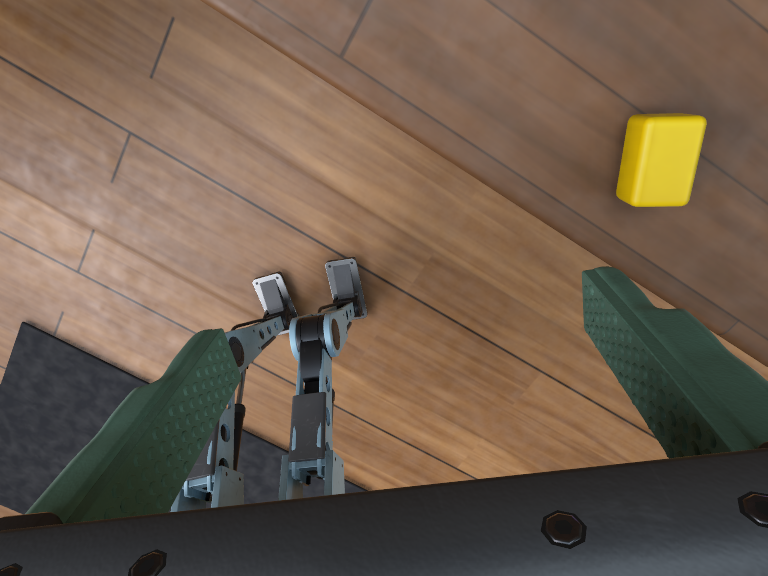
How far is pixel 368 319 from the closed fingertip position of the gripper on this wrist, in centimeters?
135.8

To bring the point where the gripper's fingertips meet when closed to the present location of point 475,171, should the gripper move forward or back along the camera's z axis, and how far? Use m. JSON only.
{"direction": "forward", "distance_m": 0.393}

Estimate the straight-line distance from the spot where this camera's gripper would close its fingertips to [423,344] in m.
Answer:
1.40

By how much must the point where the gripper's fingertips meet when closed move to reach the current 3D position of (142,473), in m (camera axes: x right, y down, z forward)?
(-0.058, 0.028, -0.045)

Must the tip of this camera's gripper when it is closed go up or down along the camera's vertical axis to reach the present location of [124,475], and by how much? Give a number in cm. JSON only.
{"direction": "down", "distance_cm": 2.7}

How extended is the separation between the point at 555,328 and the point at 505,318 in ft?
0.52

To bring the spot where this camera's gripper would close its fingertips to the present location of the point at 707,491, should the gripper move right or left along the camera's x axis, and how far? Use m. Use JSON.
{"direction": "right", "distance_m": 0.031}

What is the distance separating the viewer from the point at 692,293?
0.59 m

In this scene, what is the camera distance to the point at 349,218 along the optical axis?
1.38 metres

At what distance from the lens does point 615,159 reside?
53.2 cm

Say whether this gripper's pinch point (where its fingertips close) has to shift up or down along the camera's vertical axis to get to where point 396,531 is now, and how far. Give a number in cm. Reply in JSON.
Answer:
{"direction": "down", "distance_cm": 1.7}

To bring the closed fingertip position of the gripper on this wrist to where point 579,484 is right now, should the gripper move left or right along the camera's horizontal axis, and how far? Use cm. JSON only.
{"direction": "right", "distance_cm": 1.9}

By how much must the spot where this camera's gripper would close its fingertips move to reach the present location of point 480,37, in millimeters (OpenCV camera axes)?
(93, -266, 339)

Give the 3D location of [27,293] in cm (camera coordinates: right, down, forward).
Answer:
(-111.8, 1.7, 152.1)

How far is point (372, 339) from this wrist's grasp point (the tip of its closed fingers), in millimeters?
1390

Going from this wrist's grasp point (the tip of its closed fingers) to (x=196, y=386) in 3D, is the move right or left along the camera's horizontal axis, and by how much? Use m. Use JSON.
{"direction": "left", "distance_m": 0.056}

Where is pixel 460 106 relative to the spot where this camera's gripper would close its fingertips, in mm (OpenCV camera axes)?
(77, -206, 366)

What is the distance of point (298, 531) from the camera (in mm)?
61

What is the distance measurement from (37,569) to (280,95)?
52.48 inches

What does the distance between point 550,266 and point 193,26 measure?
3.756 feet
